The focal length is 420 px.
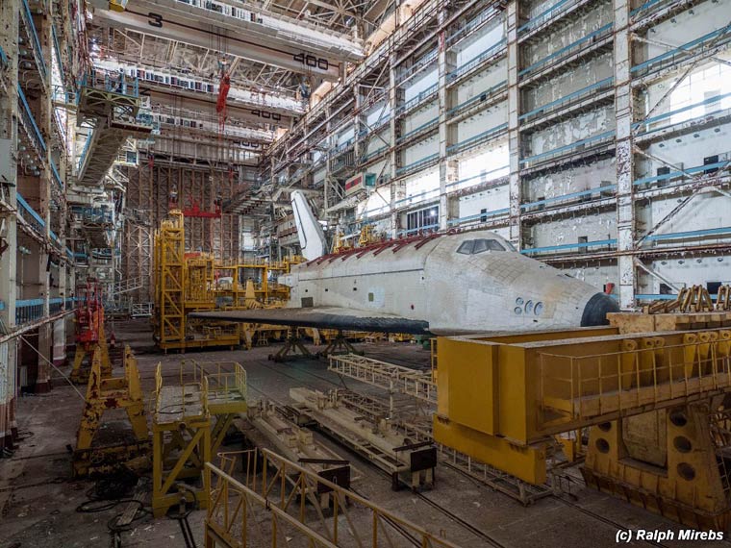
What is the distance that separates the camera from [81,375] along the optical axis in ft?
45.3

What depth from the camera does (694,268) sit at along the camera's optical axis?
1267 centimetres

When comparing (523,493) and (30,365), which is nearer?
(523,493)

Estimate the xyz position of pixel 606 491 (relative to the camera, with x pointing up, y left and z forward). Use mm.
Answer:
(-3005, -3323, 5805)

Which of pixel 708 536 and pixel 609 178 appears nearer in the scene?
pixel 708 536

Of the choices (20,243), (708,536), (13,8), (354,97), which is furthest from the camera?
(354,97)

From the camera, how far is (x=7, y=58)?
27.6ft

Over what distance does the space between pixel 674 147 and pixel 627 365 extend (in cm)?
1195

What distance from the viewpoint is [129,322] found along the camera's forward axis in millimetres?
39719

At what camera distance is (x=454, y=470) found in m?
6.65

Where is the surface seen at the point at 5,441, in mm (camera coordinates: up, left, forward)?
(-3111, 6676, 7801)

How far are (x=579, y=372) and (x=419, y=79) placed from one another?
2467cm

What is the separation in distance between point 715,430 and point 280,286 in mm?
21856

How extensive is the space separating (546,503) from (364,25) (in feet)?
112

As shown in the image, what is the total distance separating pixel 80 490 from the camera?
625 centimetres

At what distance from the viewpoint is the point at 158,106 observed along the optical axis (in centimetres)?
3953

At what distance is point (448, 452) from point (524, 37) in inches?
681

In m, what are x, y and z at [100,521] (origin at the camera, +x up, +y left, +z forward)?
(-3.17, 3.39, 5.38)

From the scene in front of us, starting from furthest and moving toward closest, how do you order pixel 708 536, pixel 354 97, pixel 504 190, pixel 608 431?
pixel 354 97
pixel 504 190
pixel 608 431
pixel 708 536

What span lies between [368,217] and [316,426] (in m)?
20.9

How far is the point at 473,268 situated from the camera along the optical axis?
347 inches

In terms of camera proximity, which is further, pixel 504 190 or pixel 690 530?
pixel 504 190

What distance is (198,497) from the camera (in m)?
5.79
